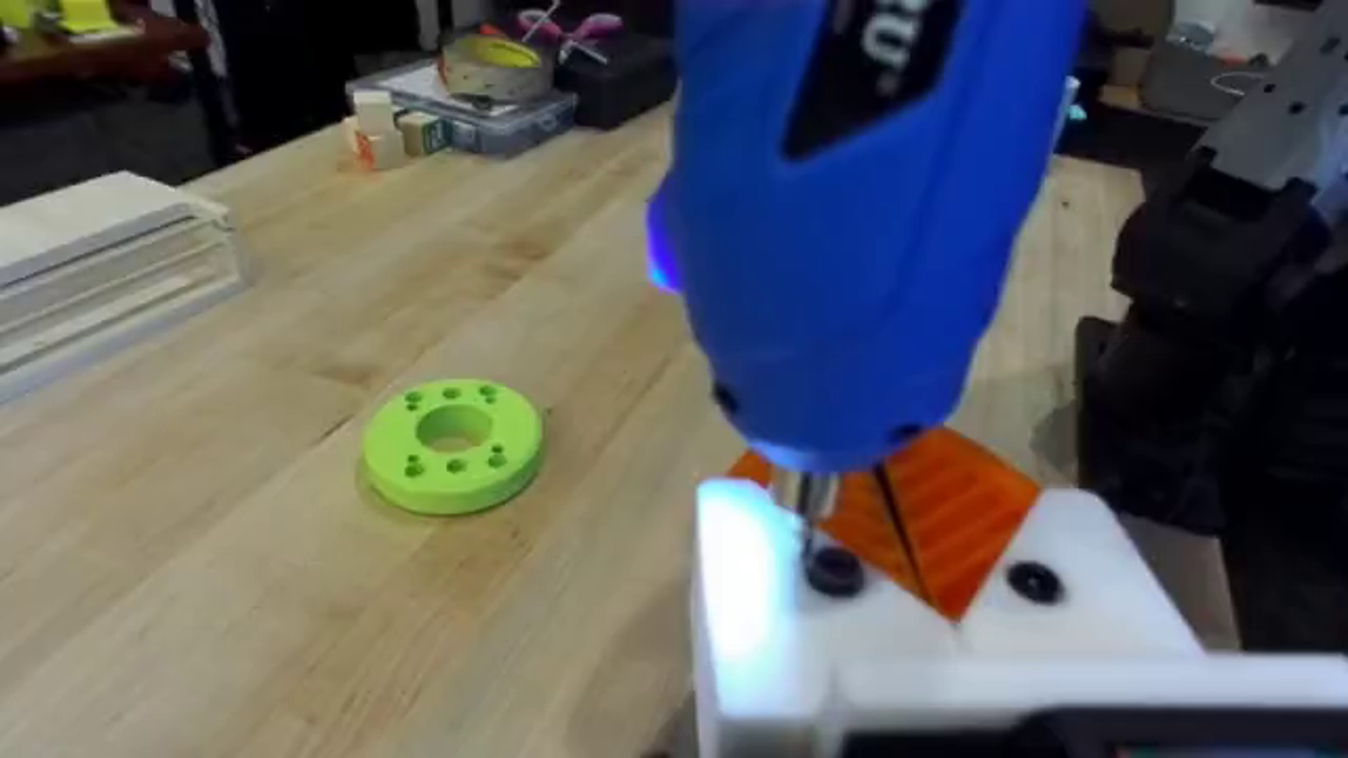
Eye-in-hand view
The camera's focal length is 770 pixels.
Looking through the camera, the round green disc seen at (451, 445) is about 15.8 in away.
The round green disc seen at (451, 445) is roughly 3.4 in across.
